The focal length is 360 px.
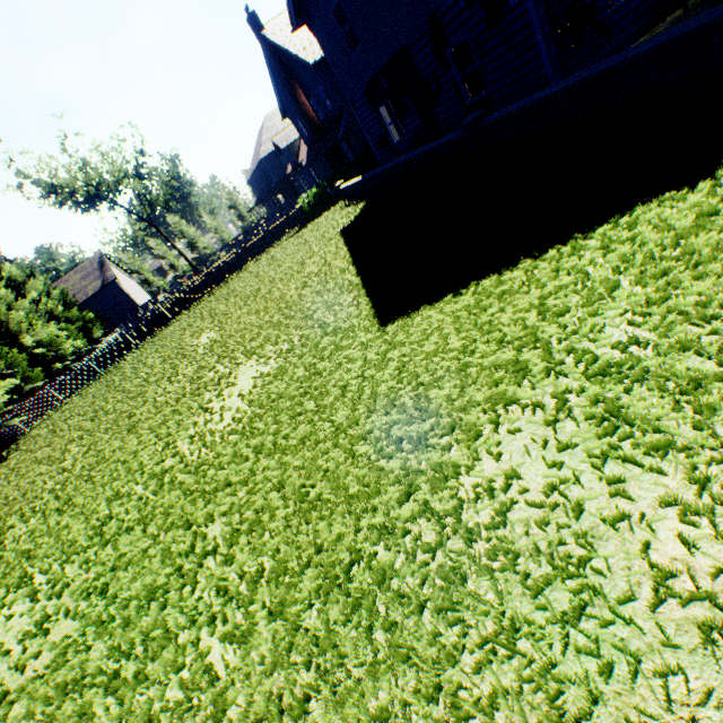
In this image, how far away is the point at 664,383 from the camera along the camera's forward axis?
2.15 m

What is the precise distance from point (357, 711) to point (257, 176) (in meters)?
64.6

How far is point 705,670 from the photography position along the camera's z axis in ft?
4.30

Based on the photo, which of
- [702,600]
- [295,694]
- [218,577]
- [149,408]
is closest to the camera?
[702,600]

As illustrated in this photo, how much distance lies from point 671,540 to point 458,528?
100 centimetres

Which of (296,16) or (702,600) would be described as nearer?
(702,600)

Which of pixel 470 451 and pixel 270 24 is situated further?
pixel 270 24

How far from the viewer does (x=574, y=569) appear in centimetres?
170

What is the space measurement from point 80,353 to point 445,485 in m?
38.3

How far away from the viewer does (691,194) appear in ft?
10.9

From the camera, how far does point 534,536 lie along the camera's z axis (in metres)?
1.91

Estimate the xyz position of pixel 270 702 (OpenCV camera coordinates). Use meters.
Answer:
(-0.51, 1.90, 2.01)

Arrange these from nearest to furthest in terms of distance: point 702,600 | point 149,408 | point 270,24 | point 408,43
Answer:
point 702,600 → point 149,408 → point 408,43 → point 270,24

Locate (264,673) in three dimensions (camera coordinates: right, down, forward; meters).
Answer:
(-0.58, 1.89, 2.19)

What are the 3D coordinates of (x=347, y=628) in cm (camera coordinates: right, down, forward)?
(-8, 153, 207)

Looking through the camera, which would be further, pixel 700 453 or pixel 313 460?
pixel 313 460

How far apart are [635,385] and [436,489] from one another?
1434 millimetres

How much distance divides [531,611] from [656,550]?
2.06 ft

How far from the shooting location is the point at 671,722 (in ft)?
4.15

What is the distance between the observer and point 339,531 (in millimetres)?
2637

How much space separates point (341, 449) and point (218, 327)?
9838 millimetres

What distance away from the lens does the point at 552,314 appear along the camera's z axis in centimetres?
313

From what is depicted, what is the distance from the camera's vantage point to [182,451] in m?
5.40
